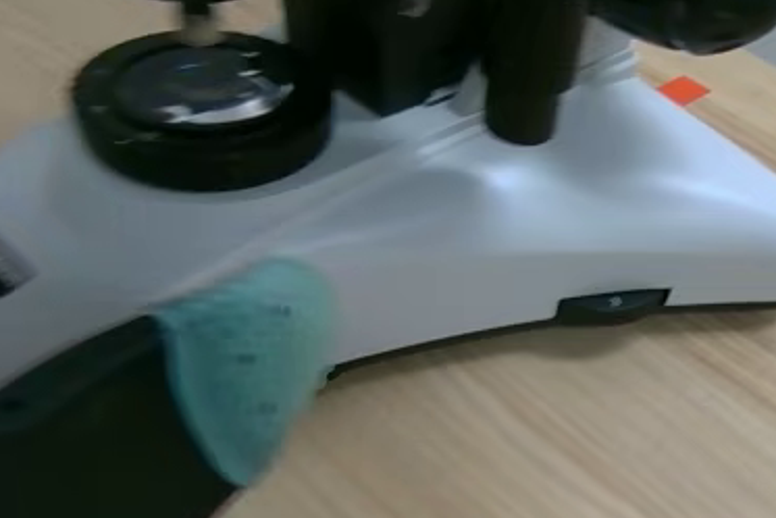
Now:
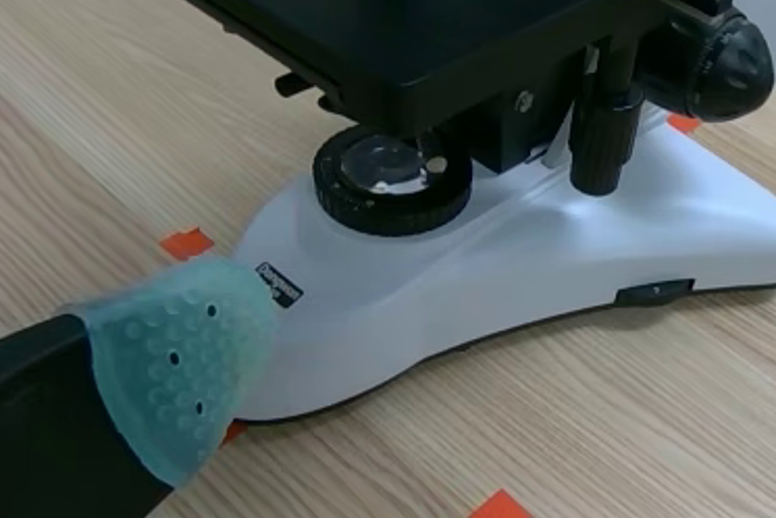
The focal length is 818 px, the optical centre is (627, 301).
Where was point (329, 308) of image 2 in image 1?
[78, 299]
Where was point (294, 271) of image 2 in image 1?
[30, 242]
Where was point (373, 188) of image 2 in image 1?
[166, 116]
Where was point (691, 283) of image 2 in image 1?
[665, 296]
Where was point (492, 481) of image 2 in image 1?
out of view
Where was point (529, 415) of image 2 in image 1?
[414, 480]
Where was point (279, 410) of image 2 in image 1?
out of view
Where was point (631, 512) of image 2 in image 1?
out of view
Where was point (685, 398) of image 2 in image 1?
[651, 460]
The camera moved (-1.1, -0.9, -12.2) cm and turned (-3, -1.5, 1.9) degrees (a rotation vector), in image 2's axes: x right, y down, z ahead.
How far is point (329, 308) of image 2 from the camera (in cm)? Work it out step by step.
In image 1: (78, 299)
Lens distortion: too large to triangulate
Estimated depth ≈ 31.7 cm
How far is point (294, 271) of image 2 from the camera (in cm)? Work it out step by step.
In image 1: (30, 242)
Lens distortion: too large to triangulate
Estimated depth ≈ 32.5 cm
